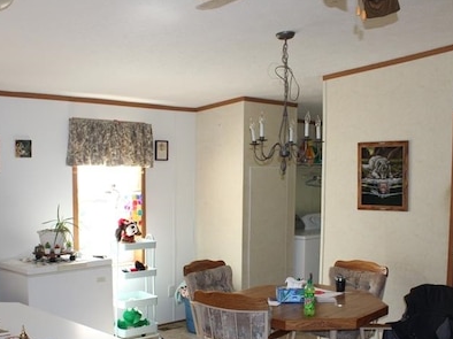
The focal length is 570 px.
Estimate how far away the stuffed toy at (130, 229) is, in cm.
567.6
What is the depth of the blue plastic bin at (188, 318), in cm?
595.7
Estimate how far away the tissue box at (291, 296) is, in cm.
391.4
